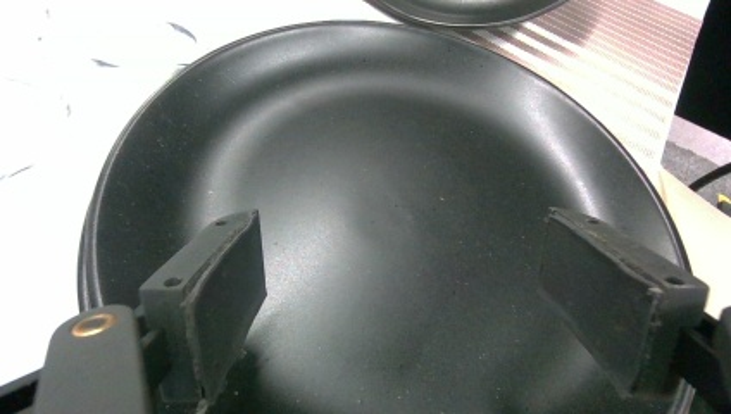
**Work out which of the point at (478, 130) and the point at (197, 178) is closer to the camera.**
the point at (197, 178)

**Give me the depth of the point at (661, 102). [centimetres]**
~26.7 cm

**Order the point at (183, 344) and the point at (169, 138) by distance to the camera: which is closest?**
the point at (183, 344)

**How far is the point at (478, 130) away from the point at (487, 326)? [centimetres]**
~9.8 cm

